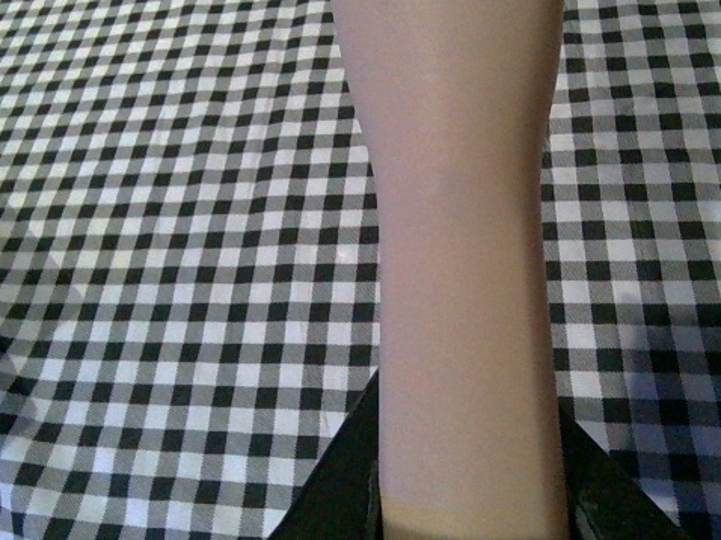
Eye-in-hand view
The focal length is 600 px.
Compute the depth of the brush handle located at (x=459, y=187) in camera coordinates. Its depth is about 77 mm.
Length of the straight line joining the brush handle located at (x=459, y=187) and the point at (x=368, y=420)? Estimated: 35 mm.
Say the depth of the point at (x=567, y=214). Roughly 272 mm from the viewpoint.
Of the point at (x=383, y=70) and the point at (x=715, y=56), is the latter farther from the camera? yes
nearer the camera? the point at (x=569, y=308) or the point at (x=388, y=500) The nearer one is the point at (x=388, y=500).
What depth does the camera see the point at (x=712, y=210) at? 256 mm from the camera.
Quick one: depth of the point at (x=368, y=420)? Approximately 85 mm.
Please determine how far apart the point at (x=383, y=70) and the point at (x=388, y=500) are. I'd say 57 mm.
